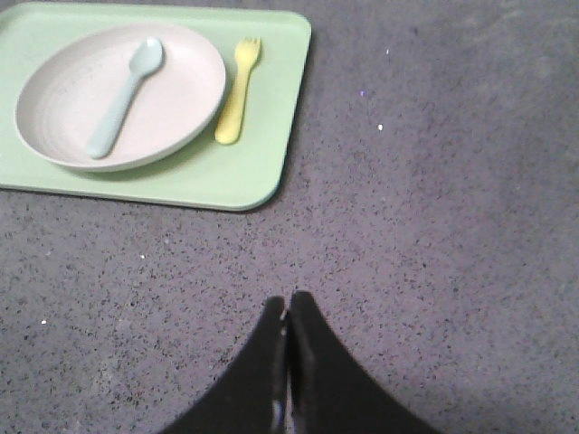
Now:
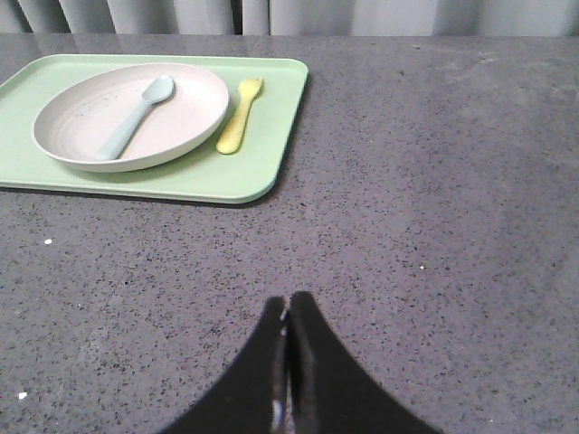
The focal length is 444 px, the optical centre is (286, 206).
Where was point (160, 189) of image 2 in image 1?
[159, 193]
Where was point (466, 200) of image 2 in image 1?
[478, 205]
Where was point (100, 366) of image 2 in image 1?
[114, 399]
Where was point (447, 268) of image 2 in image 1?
[455, 289]
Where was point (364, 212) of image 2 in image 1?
[372, 219]
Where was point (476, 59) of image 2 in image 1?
[498, 13]
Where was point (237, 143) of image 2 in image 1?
[236, 130]
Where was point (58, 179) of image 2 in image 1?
[49, 178]
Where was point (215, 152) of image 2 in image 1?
[214, 142]
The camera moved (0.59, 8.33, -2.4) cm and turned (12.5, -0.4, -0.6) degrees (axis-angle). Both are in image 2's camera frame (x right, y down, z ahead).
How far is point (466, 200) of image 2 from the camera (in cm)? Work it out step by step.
Match in image 1: (478, 205)
Lens distortion: small
Without the rotation = (478, 205) rotated by (-12.5, 0.4, 0.6) degrees = (486, 306)
Parallax in y = 306 - 200 = 106 px
Pixels from centre = 306 - 206 = 100 px
Depth = (focal length * move down - pixels from centre * move ahead) / parallax = (444 * 8.33 - 100 * (-2.4)) / 106 = (3698.52 - (-240)) / 106 = 3938.52 / 106 = 37.2 cm
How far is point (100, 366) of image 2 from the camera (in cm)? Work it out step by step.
Match in image 1: (114, 399)
Lens distortion: small
Without the rotation = (114, 399) rotated by (-12.5, 0.4, 0.6) degrees = (92, 526)
Parallax in y = 526 - 366 = 160 px
Pixels from centre = 526 - 206 = 320 px
Depth = (focal length * move down - pixels from centre * move ahead) / parallax = (444 * 8.33 - 320 * (-2.4)) / 160 = (3698.52 - (-768)) / 160 = 4466.52 / 160 = 27.9 cm
